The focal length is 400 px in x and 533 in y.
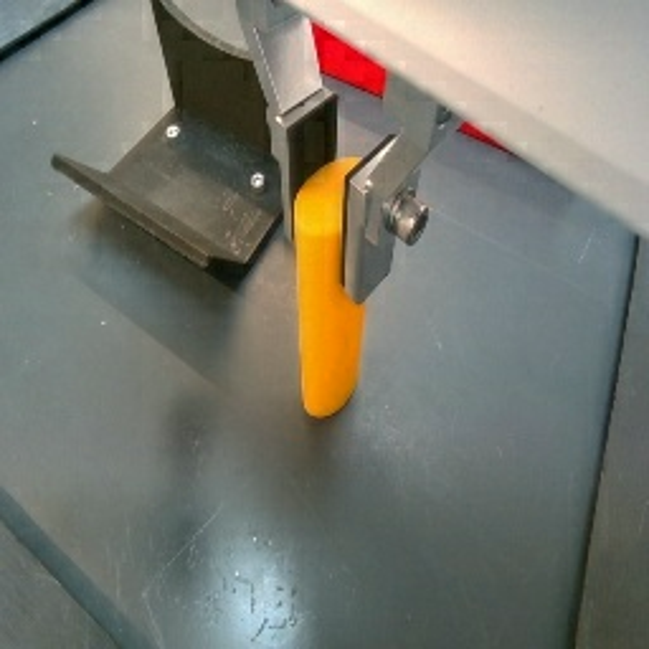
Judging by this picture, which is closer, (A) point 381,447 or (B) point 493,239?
(A) point 381,447

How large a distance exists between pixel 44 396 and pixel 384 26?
0.222m

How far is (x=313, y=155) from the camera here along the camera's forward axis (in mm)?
141

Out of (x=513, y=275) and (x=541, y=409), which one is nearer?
(x=541, y=409)

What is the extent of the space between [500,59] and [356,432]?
160mm

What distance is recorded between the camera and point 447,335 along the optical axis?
0.756 ft

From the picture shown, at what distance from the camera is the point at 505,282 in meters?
0.248

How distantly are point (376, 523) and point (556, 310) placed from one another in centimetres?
15.0

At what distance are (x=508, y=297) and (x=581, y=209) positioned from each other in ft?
0.298

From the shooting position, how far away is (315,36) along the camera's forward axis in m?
0.327

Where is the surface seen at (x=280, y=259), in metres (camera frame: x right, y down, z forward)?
(-0.024, -0.031, 0.253)

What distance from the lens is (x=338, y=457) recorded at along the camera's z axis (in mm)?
200

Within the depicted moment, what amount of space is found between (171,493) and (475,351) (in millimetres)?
173

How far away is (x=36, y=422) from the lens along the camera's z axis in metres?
0.205

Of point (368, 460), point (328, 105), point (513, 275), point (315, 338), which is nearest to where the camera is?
point (328, 105)

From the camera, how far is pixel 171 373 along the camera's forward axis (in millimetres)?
218

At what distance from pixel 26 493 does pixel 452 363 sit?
0.736 feet

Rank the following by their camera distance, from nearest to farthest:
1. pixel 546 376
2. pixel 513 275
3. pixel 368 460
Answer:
pixel 368 460
pixel 546 376
pixel 513 275

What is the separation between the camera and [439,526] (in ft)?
0.611

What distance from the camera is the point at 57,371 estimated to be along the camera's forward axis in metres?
0.218

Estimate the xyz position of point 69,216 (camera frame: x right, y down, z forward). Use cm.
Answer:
(-16.8, -5.5, 26.7)

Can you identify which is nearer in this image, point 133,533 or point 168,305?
point 133,533

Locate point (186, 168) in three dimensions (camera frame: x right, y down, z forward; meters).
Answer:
(-0.092, -0.082, 0.278)
